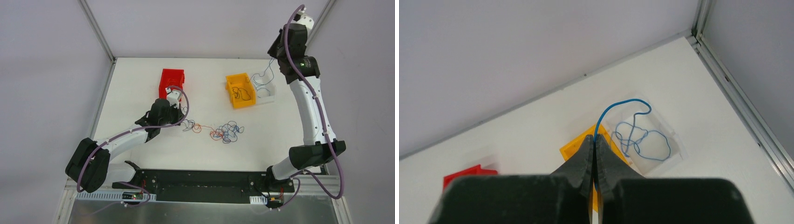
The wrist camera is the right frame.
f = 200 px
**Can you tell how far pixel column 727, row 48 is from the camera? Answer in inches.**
21 in

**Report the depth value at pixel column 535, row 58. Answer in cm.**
52 cm

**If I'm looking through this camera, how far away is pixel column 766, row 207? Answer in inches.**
16 in

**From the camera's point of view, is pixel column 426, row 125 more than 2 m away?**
no

